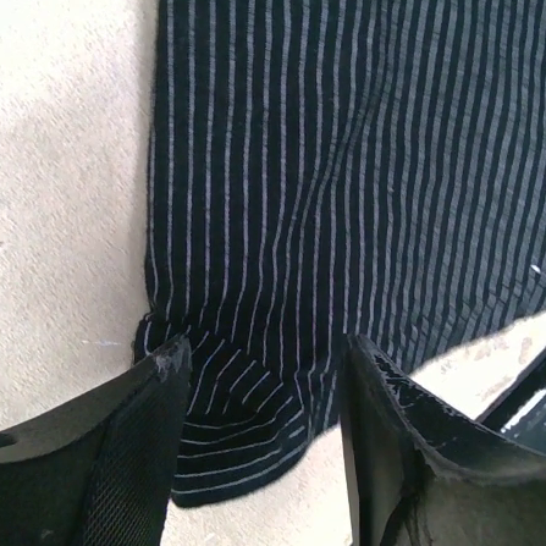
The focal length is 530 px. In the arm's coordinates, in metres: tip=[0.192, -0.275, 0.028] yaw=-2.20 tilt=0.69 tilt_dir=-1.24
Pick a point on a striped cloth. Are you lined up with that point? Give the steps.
Striped cloth: at (414, 174)
Where the gripper would land if lowered straight down: (253, 323)
Error right in the image ≈ 0.056 m
Error up in the image ≈ 0.043 m
Image right, in the arm's axes = (cos(yaw), sin(yaw)) = (cos(-2.20), sin(-2.20)) = (-0.589, -0.808)
Image up, in the arm's axes = (-sin(yaw), cos(yaw)) = (0.808, -0.589)
Move = error right * image right + error up * image up = 0.056 * (-0.589, -0.808) + 0.043 * (0.808, -0.589) = (0.002, -0.071) m
Target = tip + move = (0.192, -0.275) + (0.002, -0.071) = (0.194, -0.346) m
Distance to move = sqrt(0.002^2 + (-0.071)^2) = 0.071 m
Lined up (within 0.02 m)? 0.071 >= 0.02, so no
